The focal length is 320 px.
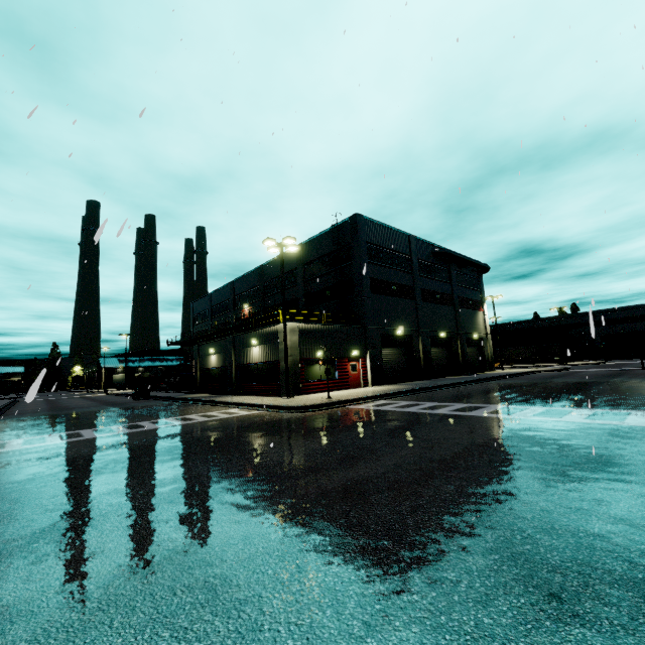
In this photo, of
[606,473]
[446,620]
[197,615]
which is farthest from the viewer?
[606,473]

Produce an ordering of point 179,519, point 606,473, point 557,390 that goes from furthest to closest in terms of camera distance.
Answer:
point 557,390
point 606,473
point 179,519

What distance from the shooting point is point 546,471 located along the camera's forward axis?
5375 millimetres

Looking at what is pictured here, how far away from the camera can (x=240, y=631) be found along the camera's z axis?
2.43 meters

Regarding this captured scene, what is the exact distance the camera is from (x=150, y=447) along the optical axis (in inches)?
361

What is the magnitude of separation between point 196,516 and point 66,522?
6.11 feet

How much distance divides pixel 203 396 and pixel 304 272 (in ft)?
51.1

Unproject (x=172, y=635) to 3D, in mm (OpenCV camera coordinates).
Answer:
(-1127, 2356, 2428)

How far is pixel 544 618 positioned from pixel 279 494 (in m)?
3.61

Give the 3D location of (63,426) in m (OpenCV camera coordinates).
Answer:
(-12.10, 4.88, 15.10)

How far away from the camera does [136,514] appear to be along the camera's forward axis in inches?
184

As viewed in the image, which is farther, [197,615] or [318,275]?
[318,275]

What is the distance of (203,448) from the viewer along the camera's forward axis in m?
8.63

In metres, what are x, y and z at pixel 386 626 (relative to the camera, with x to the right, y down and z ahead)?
(0.47, 2.25, 2.39)

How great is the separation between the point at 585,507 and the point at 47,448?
43.6 ft

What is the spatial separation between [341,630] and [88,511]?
451cm

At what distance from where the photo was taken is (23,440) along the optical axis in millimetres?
11789

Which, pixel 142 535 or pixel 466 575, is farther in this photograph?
pixel 142 535

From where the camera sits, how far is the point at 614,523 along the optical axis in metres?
3.61

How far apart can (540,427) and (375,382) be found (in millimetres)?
17983

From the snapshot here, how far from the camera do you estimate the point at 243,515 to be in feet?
14.5

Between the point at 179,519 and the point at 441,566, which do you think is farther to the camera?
the point at 179,519

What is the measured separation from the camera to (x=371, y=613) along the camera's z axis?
2.52 m
